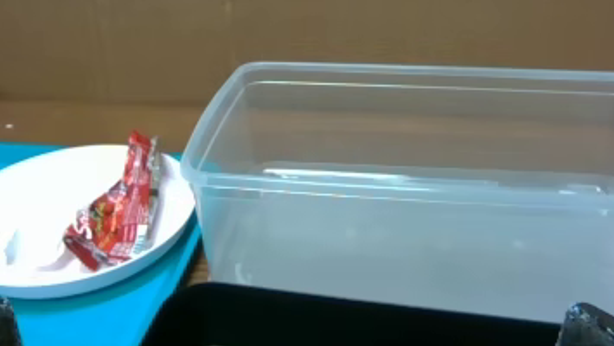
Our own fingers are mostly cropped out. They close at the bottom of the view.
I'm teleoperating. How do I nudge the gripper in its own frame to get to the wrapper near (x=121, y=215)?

Left 122 mm, down 159 mm and forward 274 mm.

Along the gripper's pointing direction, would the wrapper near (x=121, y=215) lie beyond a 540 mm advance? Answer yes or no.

No.

